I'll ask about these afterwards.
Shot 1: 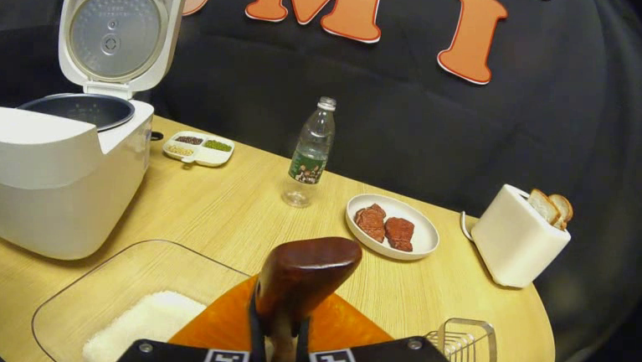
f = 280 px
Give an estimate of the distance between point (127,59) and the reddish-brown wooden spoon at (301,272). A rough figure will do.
I get 45cm.

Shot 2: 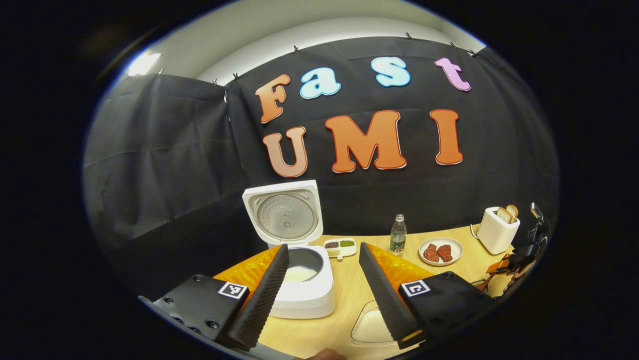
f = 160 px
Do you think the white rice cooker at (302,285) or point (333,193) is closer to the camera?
The white rice cooker at (302,285) sits closer.

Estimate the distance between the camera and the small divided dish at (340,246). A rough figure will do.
The depth is 72cm.

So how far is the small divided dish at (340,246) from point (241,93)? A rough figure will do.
138cm or so.

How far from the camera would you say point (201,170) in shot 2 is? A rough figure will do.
73cm.

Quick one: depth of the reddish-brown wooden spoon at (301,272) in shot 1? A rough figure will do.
Looks like 8cm.

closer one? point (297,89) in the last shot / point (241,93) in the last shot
The closer one is point (297,89) in the last shot.

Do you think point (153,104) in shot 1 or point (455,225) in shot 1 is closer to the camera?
Pretty sure it's point (455,225) in shot 1.

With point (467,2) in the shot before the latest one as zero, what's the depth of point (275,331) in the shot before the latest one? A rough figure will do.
My estimate is -36cm.

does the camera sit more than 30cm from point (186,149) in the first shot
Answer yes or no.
Yes.

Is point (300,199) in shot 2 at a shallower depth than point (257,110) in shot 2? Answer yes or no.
Yes.

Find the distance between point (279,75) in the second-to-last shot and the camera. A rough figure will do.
Point (279,75) in the second-to-last shot sits about 63cm away.

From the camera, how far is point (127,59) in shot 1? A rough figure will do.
About 30cm from the camera.

